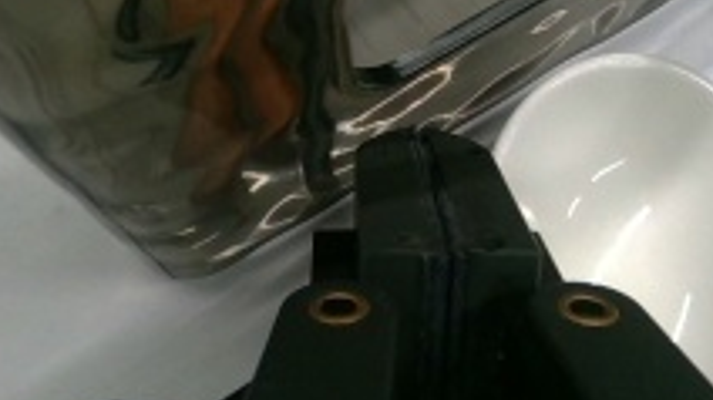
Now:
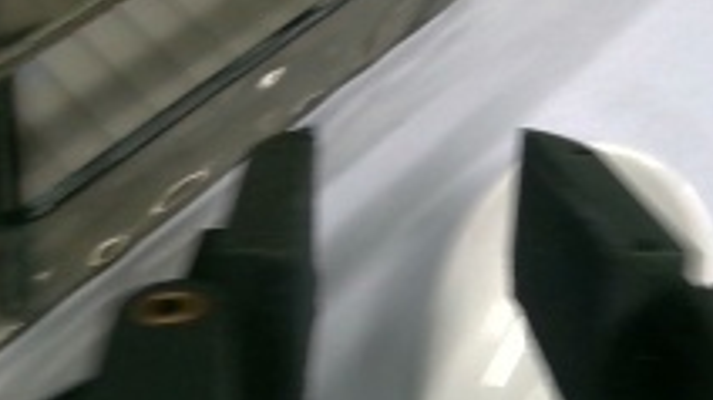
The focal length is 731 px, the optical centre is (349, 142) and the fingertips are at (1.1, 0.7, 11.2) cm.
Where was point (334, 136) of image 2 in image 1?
[667, 44]
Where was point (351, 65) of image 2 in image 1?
out of view
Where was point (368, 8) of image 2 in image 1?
out of view
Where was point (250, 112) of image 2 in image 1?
[598, 1]
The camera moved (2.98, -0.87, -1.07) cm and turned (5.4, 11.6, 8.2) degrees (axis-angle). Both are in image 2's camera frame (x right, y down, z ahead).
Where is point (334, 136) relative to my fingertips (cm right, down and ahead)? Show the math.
Same point in image 1: (667, 44)
Lens distortion: small
Corrected for the turn = (667, 44) rotated by (-5.4, -11.6, -8.2) degrees = (490, 86)
Disparity in x = 490 − 334 = 156 px
Pixels from centre = 490 − 349 = 141 px
Depth = (focal length × move right − pixels from centre × move ahead) ÷ disparity = (731 × 2.98 − 141 × (-1.07)) ÷ 156 = (2178.38 − (-150.87)) ÷ 156 = 2329.25 ÷ 156 = 14.9 cm
Right of the camera = (x − centre x) × depth ÷ focal length = (334 − 349) × 14.9 ÷ 731 = -0.3 cm
Down from the camera = (y − centre y) × depth ÷ focal length = (136 − 142) × 14.9 ÷ 731 = -0.1 cm
Offset = (right, down, depth) − fingertips = (-0.3, -0.1, 14.9) − (1.1, 0.7, 11.2) = (-1.4, -0.8, 3.7) cm
Between the fingers? no
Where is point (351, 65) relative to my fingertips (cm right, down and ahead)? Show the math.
Same point in image 1: out of view, so can't triangulate
Depth by eye ≈ 15.0 cm
Right of the camera = (x − centre x) × depth ÷ focal length = (351 − 349) × 15.0 ÷ 731 = 0.0 cm
Down from the camera = (y − centre y) × depth ÷ focal length = (65 − 142) × 15.0 ÷ 731 = -1.6 cm
Offset = (right, down, depth) − fingertips = (0.0, -1.6, 15.0) − (1.1, 0.7, 11.2) = (-1.1, -2.3, 3.8) cm
Between the fingers? no
